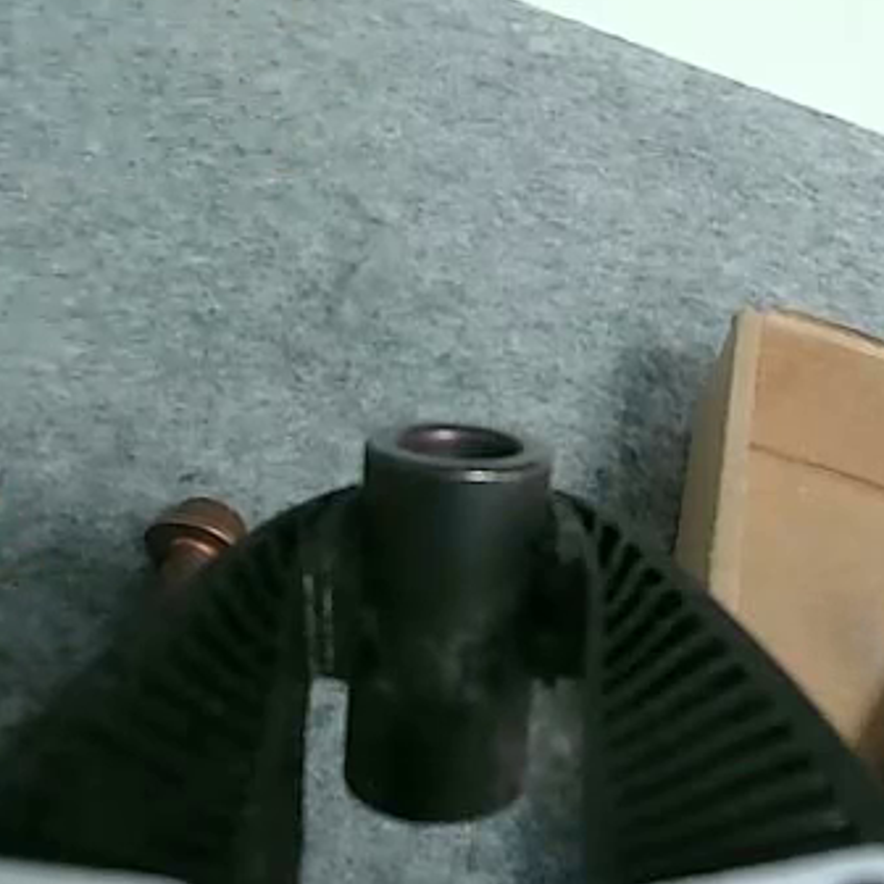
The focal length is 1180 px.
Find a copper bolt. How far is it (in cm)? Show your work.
Pixel: (198, 530)
Opposite edges: (153, 562), (229, 505)
Span in the image = sqrt((229 - 153)**2 + (562 - 505)**2) = 95 px
Physical span ~ 1.8 cm
Distance from the camera = focal length * physical span / span in the image = 1180 * 1.8 / 95 = 22.4 cm
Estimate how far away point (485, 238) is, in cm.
33.9
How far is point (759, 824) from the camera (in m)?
0.081
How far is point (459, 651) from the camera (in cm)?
11.7
